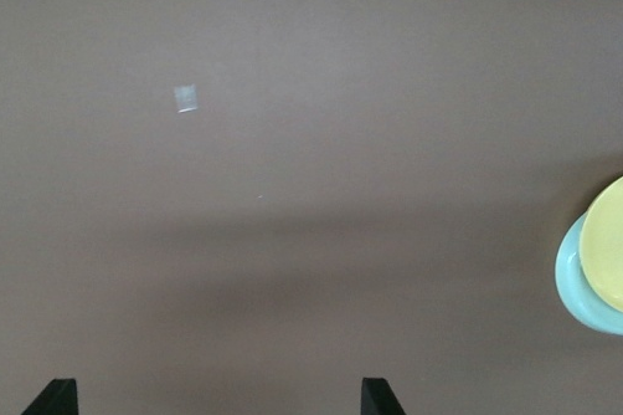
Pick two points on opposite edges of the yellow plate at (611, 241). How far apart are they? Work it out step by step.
Real size ≈ 14.3 cm
Edges: (611, 185), (611, 305)
Size in pixels = 305 − 185 = 120 px
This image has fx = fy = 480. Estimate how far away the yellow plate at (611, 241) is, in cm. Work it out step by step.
Distance from the camera = focal length × real size ÷ size in pixels = 480 × 14.3 ÷ 120 = 57.2 cm
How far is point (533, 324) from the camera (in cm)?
61.0
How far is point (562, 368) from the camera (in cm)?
61.9
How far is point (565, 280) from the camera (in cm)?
59.2
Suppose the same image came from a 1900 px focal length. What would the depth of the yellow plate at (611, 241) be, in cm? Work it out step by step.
Distance from the camera = focal length × real size ÷ size in pixels = 1900 × 14.3 ÷ 120 = 226.4 cm
